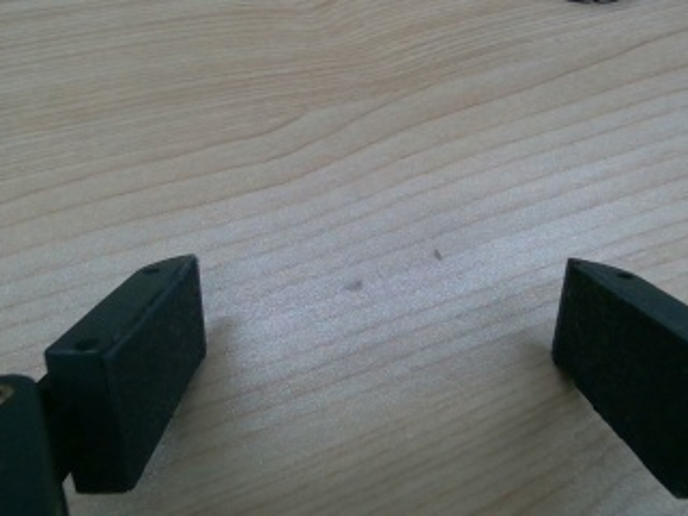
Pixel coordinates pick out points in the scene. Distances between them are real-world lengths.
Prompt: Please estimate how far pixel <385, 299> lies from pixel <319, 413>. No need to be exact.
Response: Best guess: 3 cm.

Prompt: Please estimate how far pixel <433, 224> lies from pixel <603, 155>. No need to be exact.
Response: Best guess: 6 cm.

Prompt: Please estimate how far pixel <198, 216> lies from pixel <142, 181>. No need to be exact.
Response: Best guess: 2 cm.

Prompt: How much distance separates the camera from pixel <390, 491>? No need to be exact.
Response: Roughly 9 cm from the viewpoint.

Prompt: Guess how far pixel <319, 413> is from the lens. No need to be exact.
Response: 10 cm or so.

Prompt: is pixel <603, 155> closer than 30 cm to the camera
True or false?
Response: True

